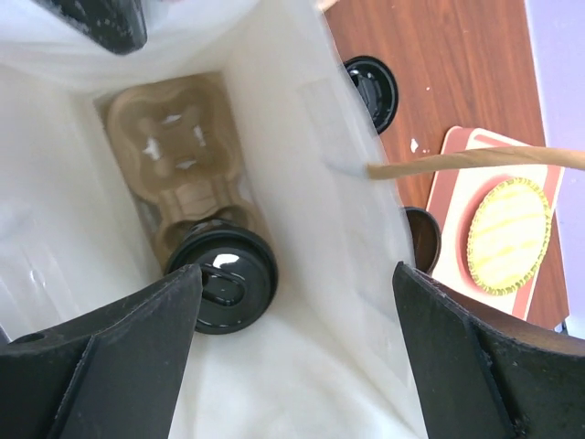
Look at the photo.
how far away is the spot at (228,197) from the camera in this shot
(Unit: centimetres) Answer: Around 34 centimetres.
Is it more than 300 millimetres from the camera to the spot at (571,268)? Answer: Yes.
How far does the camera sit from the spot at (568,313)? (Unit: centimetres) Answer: Around 70 centimetres.
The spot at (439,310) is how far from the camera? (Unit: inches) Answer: Around 4 inches.
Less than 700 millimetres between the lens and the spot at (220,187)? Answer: Yes.
